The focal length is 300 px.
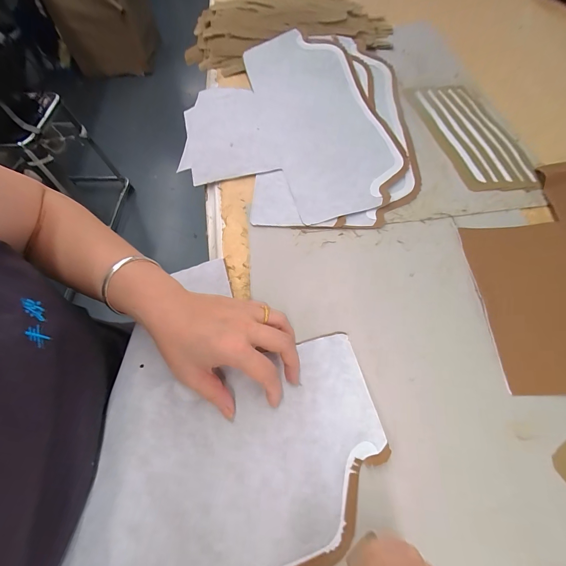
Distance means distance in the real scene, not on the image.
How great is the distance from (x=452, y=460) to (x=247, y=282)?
10.47 inches

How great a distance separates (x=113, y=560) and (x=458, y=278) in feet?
1.314

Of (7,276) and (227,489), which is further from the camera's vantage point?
(227,489)

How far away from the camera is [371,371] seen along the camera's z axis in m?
0.301

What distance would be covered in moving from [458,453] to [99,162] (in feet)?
5.100

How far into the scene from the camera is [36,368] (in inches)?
7.71

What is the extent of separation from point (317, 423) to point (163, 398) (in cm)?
14.3

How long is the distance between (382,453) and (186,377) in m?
0.185

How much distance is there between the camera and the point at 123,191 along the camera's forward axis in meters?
1.421

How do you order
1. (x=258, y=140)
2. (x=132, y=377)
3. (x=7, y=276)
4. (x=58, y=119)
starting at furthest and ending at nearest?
1. (x=58, y=119)
2. (x=258, y=140)
3. (x=132, y=377)
4. (x=7, y=276)

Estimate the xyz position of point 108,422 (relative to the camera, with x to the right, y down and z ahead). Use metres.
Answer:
(-0.148, 0.119, 0.252)

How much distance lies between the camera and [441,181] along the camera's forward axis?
0.417 meters

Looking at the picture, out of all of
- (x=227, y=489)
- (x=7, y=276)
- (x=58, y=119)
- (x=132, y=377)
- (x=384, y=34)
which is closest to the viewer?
(x=7, y=276)

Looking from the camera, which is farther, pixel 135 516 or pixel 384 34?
pixel 384 34

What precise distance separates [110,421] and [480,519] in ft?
1.050

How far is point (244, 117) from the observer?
0.501 meters

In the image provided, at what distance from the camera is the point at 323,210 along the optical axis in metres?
0.390

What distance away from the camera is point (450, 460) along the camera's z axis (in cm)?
26.6

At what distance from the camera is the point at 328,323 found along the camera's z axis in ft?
1.063

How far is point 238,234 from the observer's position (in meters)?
0.382

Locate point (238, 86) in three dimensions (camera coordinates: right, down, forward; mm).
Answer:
(-81, -353, 533)

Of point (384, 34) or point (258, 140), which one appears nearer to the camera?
point (258, 140)

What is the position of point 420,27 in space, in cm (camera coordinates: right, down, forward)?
(27.2, -50.5, 58.6)
